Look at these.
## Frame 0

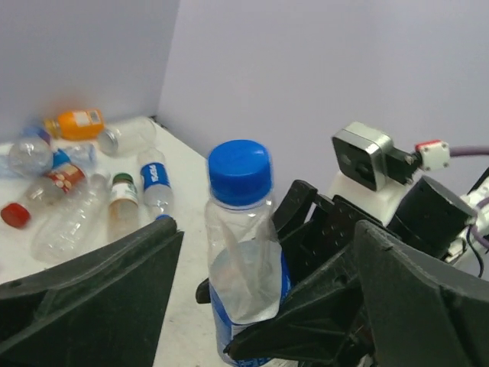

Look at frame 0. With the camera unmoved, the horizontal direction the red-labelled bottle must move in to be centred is right.
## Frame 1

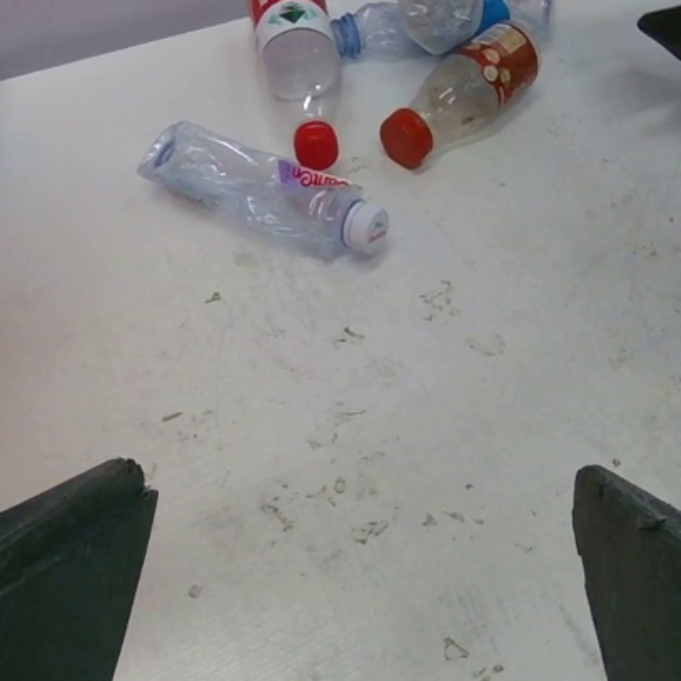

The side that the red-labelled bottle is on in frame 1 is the right.
